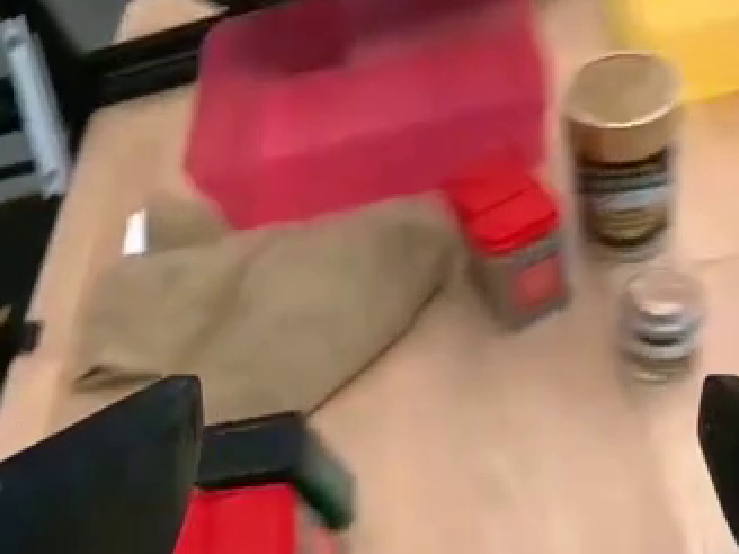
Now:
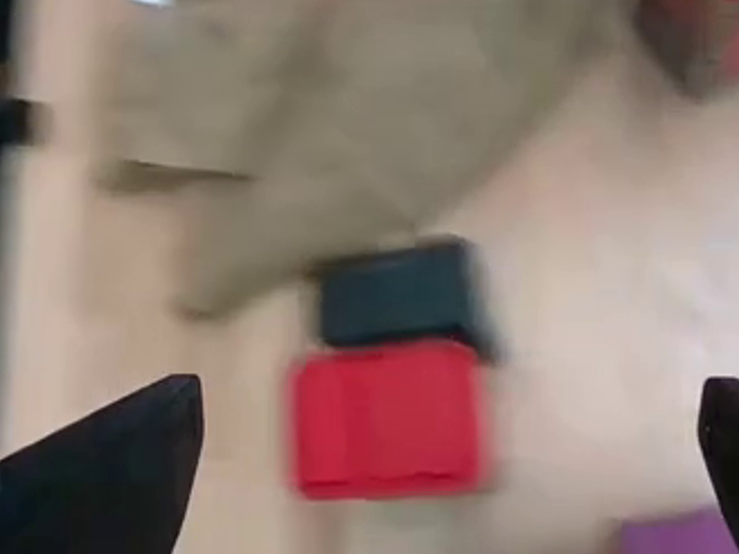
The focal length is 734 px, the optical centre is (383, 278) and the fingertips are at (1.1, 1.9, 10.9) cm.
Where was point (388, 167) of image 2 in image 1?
[282, 373]
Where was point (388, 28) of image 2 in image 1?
[289, 272]
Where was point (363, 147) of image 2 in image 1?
[263, 356]
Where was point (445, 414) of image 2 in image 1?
[271, 537]
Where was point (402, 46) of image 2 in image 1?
[297, 285]
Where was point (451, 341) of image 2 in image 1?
[285, 485]
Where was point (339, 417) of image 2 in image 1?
[195, 540]
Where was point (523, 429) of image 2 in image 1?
out of view
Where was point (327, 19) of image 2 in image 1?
[251, 264]
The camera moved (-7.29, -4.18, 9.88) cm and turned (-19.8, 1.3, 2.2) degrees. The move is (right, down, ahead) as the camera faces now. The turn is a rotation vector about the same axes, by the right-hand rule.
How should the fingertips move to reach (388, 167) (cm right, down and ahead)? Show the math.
In image 1: (282, 373)
Lens distortion: small
Without the rotation = (282, 373) rotated by (19.8, -1.3, -2.2) degrees = (262, 120)
Parallax in x = 262 - 388 = -126 px
Pixels from centre = 262 - 383 = -121 px
Depth = (focal length · move right - pixels from centre · move ahead) / parallax = (734 · (-7.29) - (-121) · 9.88) / (-126) = (-5350.86 - (-1195.48)) / (-126) = -4155.38 / (-126) = 33.0 cm
Right of the camera = (x - centre x) · depth / focal length = (388 - 383) · 33.0 / 734 = 0.2 cm
Down from the camera = (y - centre y) · depth / focal length = (167 - 278) · 33.0 / 734 = -5.0 cm
Offset = (right, down, depth) - fingertips = (0.2, -5.0, 33.0) - (1.1, 1.9, 10.9) = (-0.9, -6.9, 22.1) cm
Would the fingertips close on that exact spot? no
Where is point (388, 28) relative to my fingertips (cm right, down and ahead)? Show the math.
In image 1: (289, 272)
Lens distortion: small
Without the rotation = (289, 272) rotated by (19.8, -1.3, -2.2) degrees = (260, 11)
Parallax in x = 260 - 388 = -128 px
Pixels from centre = 260 - 383 = -123 px
Depth = (focal length · move right - pixels from centre · move ahead) / parallax = (734 · (-7.29) - (-123) · 9.88) / (-128) = (-5350.86 - (-1215.24)) / (-128) = -4135.62 / (-128) = 32.3 cm
Right of the camera = (x - centre x) · depth / focal length = (388 - 383) · 32.3 / 734 = 0.2 cm
Down from the camera = (y - centre y) · depth / focal length = (28 - 278) · 32.3 / 734 = -11.0 cm
Offset = (right, down, depth) - fingertips = (0.2, -11.0, 32.3) - (1.1, 1.9, 10.9) = (-0.9, -12.9, 21.4) cm
Would the fingertips close on that exact spot? no
